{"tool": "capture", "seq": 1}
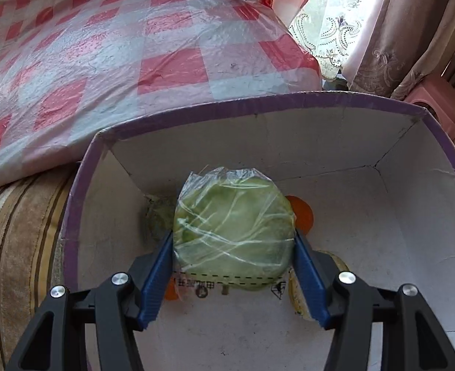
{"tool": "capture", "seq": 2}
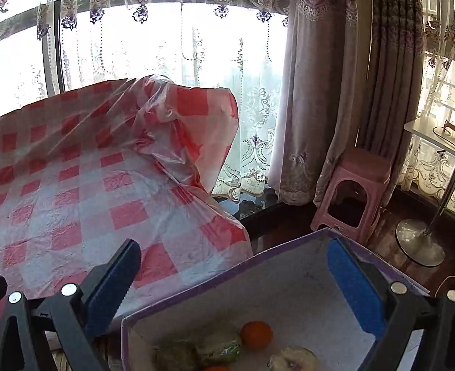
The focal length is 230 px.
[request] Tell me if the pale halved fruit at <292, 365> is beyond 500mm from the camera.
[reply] no
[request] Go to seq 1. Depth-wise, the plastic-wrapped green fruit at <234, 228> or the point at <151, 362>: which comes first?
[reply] Pretty sure it's the plastic-wrapped green fruit at <234, 228>.
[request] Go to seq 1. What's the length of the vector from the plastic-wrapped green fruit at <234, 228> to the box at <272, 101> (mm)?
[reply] 97mm or so.
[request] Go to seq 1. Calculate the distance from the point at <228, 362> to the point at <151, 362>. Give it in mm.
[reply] They're about 73mm apart.
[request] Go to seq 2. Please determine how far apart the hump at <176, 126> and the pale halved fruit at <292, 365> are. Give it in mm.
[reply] Around 408mm.
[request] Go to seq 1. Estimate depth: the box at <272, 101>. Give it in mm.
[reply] It's about 152mm away.
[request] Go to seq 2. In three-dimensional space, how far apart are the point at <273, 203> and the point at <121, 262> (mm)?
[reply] ~1286mm
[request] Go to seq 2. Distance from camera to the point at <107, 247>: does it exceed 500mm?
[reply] no
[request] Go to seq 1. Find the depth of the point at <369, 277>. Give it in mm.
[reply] Approximately 197mm.
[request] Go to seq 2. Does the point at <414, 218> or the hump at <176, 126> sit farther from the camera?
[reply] I'd go with the point at <414, 218>.
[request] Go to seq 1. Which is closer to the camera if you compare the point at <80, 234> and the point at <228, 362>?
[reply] The point at <80, 234> sits closer.
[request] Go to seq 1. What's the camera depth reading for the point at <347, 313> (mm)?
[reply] 56mm from the camera.
